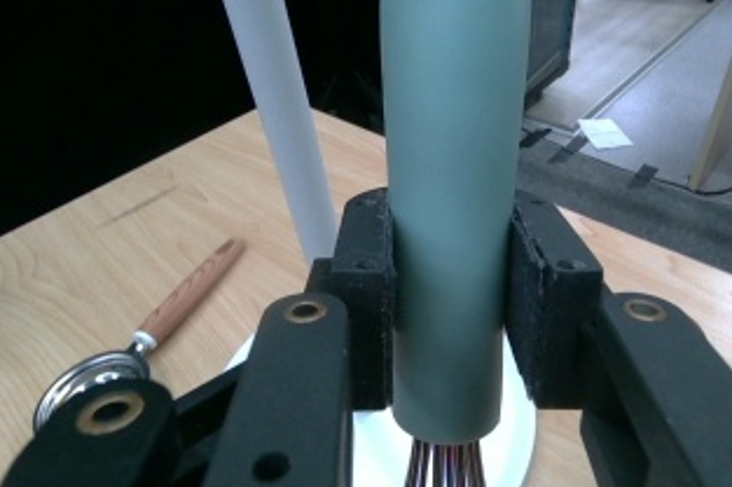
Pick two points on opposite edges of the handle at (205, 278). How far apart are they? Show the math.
True size ≈ 11.9 cm
Edges: (140, 345), (242, 242)
Size in the image = √((242 − 140)² + (345 − 242)²) = 145 px
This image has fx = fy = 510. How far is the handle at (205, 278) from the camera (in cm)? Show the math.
Depth = focal length × true size ÷ size in the image = 510 × 11.9 ÷ 145 = 41.9 cm
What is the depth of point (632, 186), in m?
1.57
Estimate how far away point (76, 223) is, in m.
0.51
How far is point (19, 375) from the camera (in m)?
0.37
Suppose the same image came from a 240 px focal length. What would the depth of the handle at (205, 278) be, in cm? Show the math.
Depth = focal length × true size ÷ size in the image = 240 × 11.9 ÷ 145 = 19.7 cm
